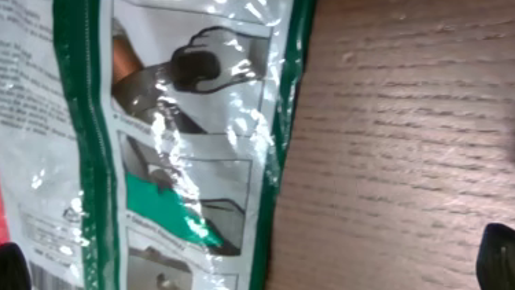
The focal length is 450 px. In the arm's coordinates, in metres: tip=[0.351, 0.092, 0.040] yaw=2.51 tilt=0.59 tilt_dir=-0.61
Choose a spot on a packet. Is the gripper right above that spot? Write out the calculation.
Packet: pixel (146, 0)
Going straight down, the gripper lands at: (339, 165)
Gap right in the picture ≈ -0.052 m
Gap up in the picture ≈ 0.047 m
Picture right, in the arm's axes = (cos(yaw), sin(yaw)) = (cos(2.51), sin(2.51)) = (-0.807, 0.590)
Picture up, in the arm's axes = (-sin(yaw), cos(yaw)) = (-0.590, -0.807)
Move = gap right · picture right + gap up · picture up = -0.052 · (-0.807, 0.590) + 0.047 · (-0.590, -0.807) = (0.014, -0.069) m
Goal = tip + move = (0.351, 0.092) + (0.014, -0.069) = (0.365, 0.023) m
Length of the move = √(0.014² + (-0.069)²) = 0.070 m
Lined up (within 0.02 m)? 0.070 ≥ 0.02, so no
